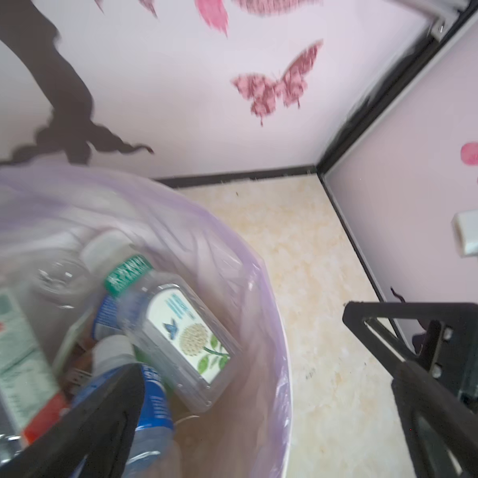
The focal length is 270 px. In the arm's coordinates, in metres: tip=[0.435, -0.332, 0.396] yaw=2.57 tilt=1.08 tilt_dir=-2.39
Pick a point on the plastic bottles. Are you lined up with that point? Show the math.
Plastic bottles: at (186, 331)
Spot straight below the gripper: (188, 396)
Offset right in the picture ≈ -0.010 m
Offset up in the picture ≈ 0.041 m
Picture right, in the arm's axes = (cos(yaw), sin(yaw)) = (cos(2.57), sin(2.57)) = (-0.841, 0.541)
Picture up, in the arm's axes = (-sin(yaw), cos(yaw)) = (-0.541, -0.841)
Move = offset right × picture right + offset up × picture up = -0.010 × (-0.841, 0.541) + 0.041 × (-0.541, -0.841) = (-0.014, -0.040) m
Goal = tip + move = (0.435, -0.332) + (-0.014, -0.040) = (0.421, -0.372) m
Distance to move = √((-0.014)² + (-0.040)²) = 0.042 m
Lined up (within 0.02 m)? 0.042 ≥ 0.02, so no
